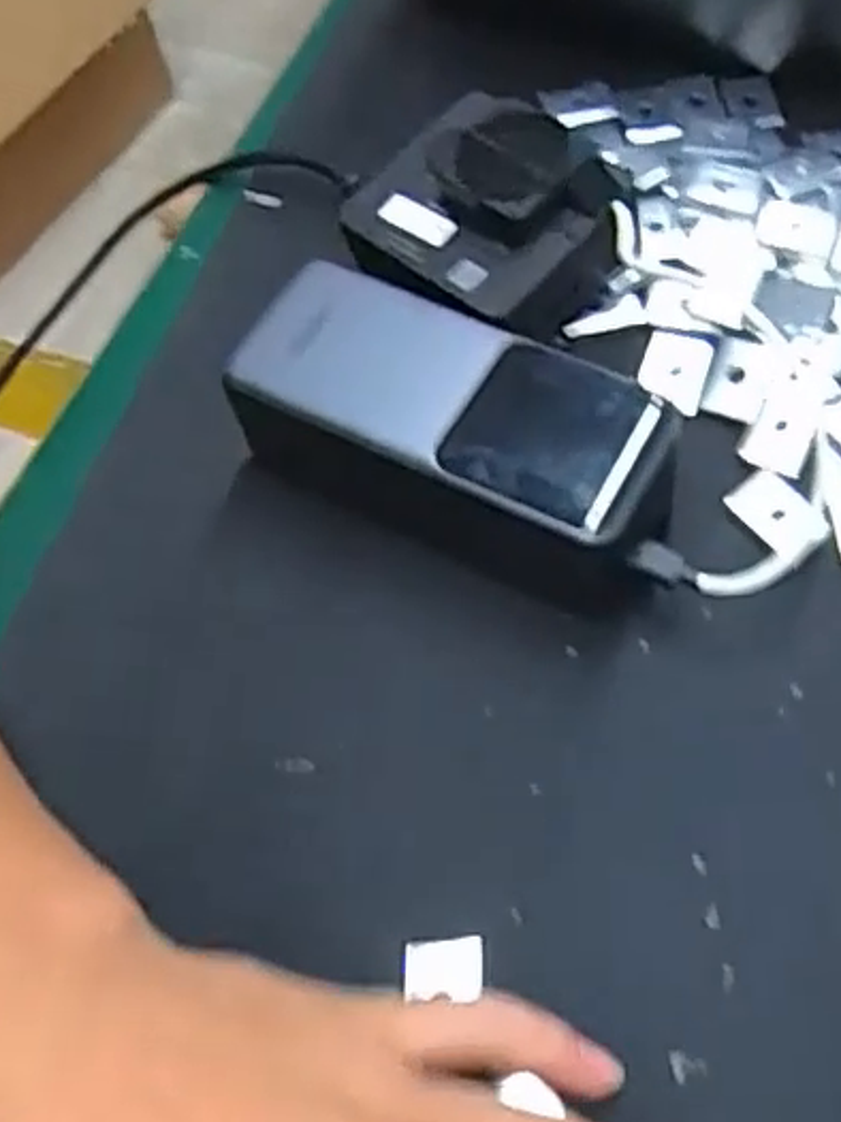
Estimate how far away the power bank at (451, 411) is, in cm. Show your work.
Endpoints: (243, 336), (668, 526)
Physical size ~ 14.0 cm
Size in the image = sqrt((668 - 243)**2 + (526 - 336)**2) = 466 px
Focal length ~ 1210 px
Depth = focal length * physical size / size in the image = 1210 * 14.0 / 466 = 36.4 cm
